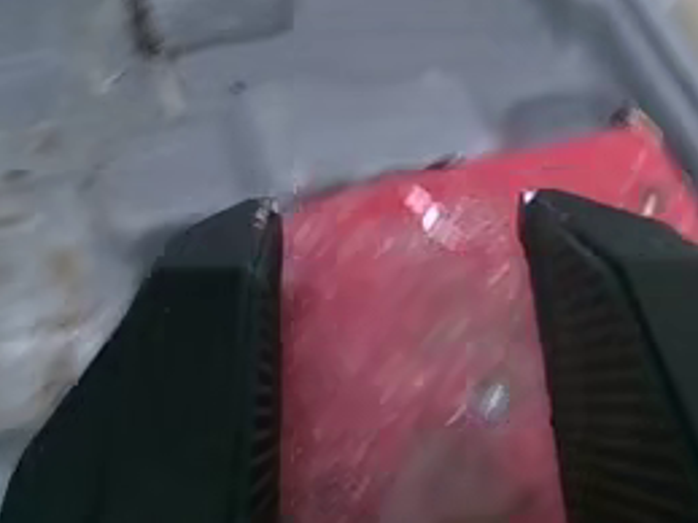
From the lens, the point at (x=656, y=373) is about 0.069 m away.
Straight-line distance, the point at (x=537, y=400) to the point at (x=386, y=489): 0.016 m.
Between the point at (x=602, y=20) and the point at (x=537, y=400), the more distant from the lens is the point at (x=602, y=20).
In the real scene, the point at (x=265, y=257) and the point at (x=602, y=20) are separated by 0.065 m, point to point.
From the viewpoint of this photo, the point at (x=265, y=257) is 0.089 m away.
